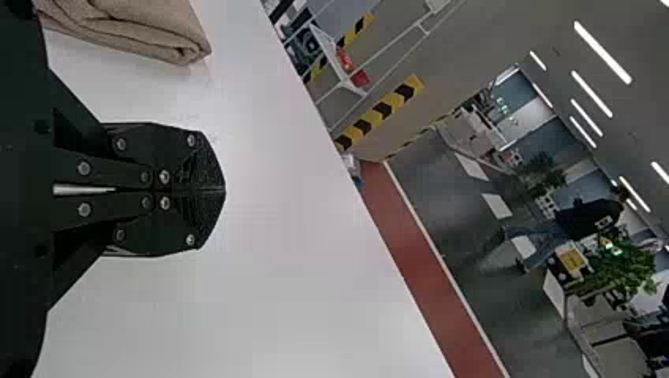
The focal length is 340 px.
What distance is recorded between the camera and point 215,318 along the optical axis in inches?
11.57

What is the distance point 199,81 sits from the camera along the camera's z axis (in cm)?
47.4

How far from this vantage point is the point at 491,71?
2.554 meters

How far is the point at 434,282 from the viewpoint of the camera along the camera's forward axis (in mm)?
2683

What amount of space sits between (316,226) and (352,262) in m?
0.075

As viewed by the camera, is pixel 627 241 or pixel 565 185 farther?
pixel 565 185

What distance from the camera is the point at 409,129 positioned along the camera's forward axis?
282.2cm

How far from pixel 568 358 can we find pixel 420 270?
11.505 feet

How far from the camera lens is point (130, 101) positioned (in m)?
0.364

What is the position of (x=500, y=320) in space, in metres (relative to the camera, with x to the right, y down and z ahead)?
(1.584, 1.309, 3.341)

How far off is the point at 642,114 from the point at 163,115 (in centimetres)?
705.8

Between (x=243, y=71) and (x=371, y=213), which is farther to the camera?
(x=371, y=213)

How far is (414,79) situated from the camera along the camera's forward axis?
7.376ft

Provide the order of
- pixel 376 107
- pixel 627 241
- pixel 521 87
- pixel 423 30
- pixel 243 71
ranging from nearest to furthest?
1. pixel 243 71
2. pixel 423 30
3. pixel 376 107
4. pixel 627 241
5. pixel 521 87

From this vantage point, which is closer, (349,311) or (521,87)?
(349,311)

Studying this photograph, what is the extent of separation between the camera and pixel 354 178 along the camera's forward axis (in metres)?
2.389

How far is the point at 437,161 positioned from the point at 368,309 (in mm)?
5012

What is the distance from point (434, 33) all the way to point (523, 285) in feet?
13.522

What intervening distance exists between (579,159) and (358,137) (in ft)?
38.275

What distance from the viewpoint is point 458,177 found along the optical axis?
5.719 meters

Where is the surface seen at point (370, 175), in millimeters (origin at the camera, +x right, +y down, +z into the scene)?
(256, -101, 2896)

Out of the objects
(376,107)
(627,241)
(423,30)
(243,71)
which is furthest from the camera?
(627,241)

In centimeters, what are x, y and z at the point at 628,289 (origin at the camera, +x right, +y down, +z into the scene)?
(589.7, 207.5, 692.6)
